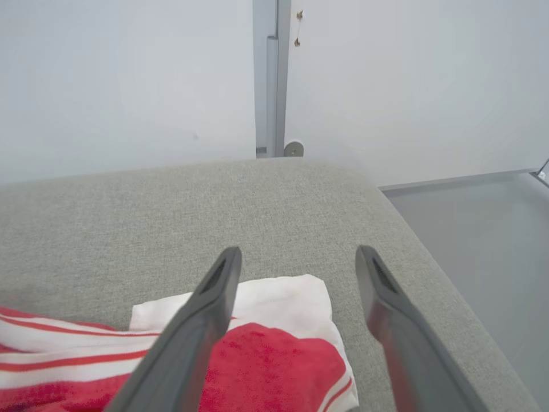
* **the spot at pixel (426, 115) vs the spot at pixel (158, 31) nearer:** the spot at pixel (158, 31)
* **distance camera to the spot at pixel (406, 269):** 24.4 cm
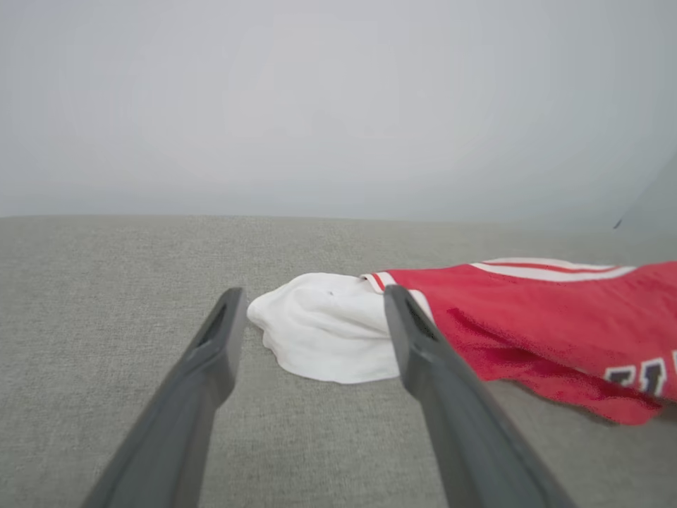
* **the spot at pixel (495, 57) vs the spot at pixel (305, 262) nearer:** the spot at pixel (305, 262)
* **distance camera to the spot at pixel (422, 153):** 45.7 cm
